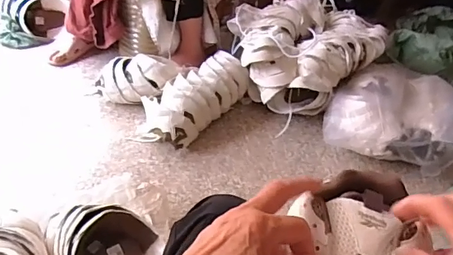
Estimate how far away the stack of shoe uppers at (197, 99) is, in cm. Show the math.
Edge pixels: (134, 141), (247, 69)
True size ≈ 39.1 cm
Size in the image = √((247 − 134)² + (141 − 69)²) = 134 px
Focal length ≈ 430 px
Distance from the camera = focal length × true size ÷ size in the image = 430 × 39.1 ÷ 134 = 125.5 cm
